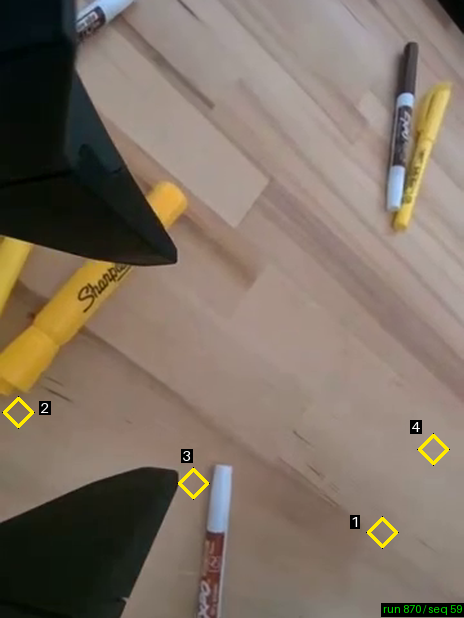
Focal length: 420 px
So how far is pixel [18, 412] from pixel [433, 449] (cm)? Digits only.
25.0
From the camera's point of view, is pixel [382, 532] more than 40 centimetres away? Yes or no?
no
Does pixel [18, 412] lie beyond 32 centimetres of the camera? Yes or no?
no
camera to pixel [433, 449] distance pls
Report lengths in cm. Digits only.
27.1
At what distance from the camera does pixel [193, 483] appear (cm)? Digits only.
20.2
